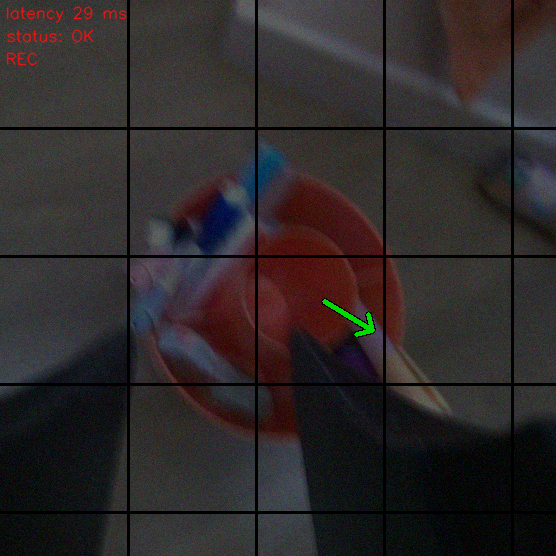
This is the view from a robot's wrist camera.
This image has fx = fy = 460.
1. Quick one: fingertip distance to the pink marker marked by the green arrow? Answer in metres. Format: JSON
{"value_m": 0.133}
